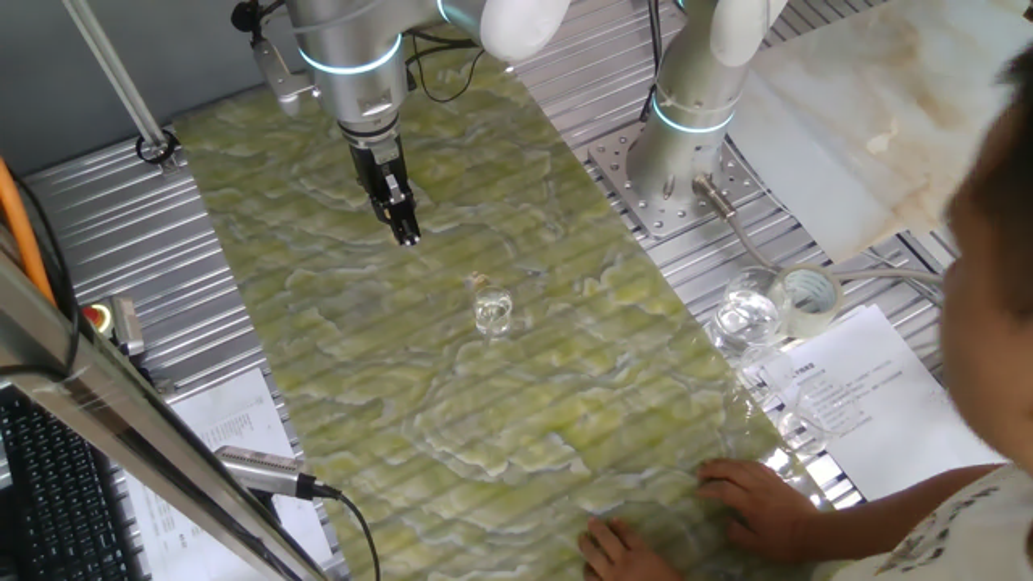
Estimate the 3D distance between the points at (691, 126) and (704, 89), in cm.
7.5
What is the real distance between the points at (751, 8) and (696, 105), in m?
0.177
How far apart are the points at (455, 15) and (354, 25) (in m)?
0.092
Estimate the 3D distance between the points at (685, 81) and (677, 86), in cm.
1.8
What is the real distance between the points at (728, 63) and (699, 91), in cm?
5.9
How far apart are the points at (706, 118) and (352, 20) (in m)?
0.603
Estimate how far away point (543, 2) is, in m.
0.654
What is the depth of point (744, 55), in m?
1.003
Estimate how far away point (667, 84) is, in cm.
107.7
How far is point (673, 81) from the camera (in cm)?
106.1
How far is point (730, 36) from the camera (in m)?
0.947
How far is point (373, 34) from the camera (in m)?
0.688
